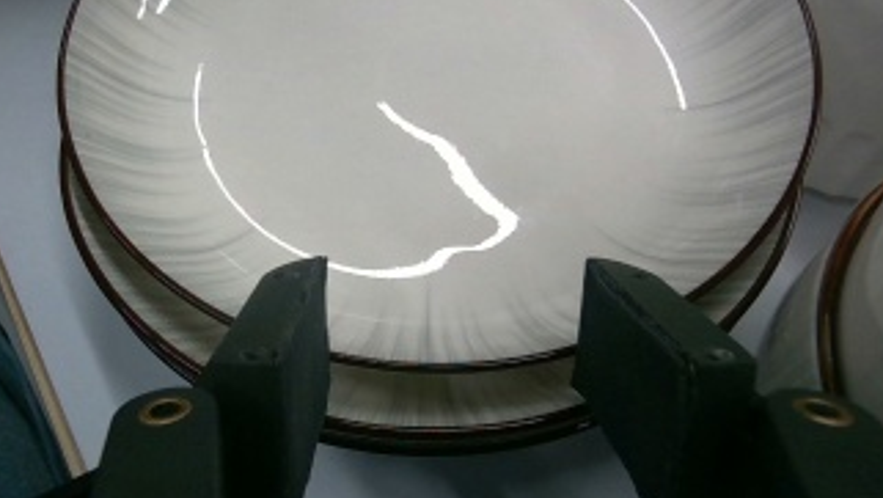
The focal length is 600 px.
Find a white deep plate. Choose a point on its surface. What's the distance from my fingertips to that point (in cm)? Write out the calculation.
Where the fingertips would meet: at (452, 304), depth ≈ 11.2 cm
White deep plate: at (458, 114), depth ≈ 17.5 cm
Ahead = object depth - fingertip depth = 17.5 - 11.2 = 6.3 cm
Right of the fingertips ≈ 0.7 cm
Down from the fingertips ≈ -5.2 cm
Straight-line distance = √(ahead² + right² + down²) = √(6.3² + 0.7² + (-5.2)²) = 8.2 cm
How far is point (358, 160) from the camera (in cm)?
16.8
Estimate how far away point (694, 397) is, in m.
0.065
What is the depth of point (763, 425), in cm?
6.1
